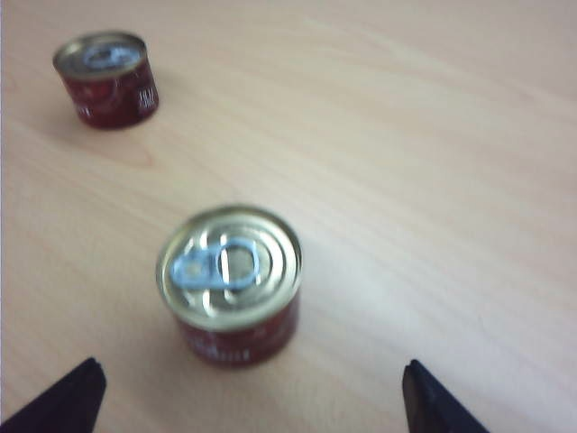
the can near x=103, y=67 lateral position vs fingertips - 10.7 cm left
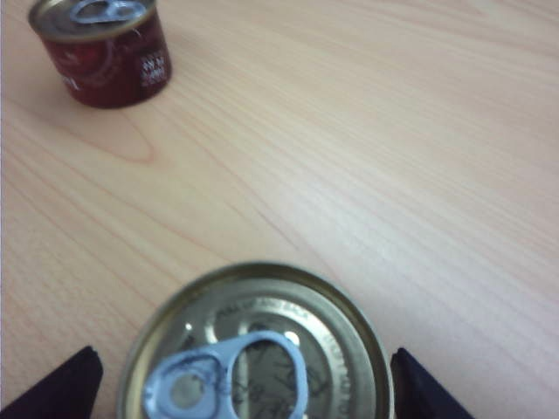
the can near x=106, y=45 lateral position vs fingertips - 6.9 cm left
